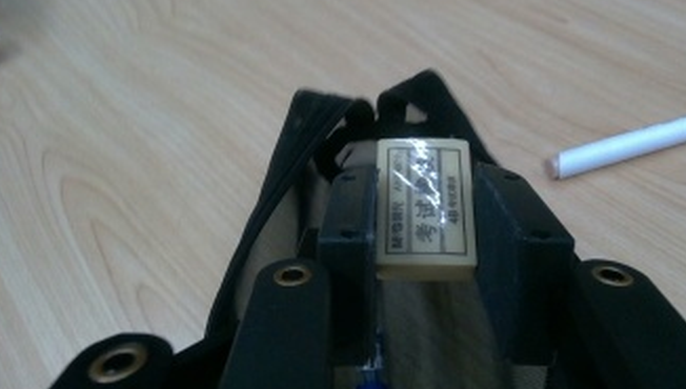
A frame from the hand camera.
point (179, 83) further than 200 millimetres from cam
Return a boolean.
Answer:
True
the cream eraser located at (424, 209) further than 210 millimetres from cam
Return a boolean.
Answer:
False
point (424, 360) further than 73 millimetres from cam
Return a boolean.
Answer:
True
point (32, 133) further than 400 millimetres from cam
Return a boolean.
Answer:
False
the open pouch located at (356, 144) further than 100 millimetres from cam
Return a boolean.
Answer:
True
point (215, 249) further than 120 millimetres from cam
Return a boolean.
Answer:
True
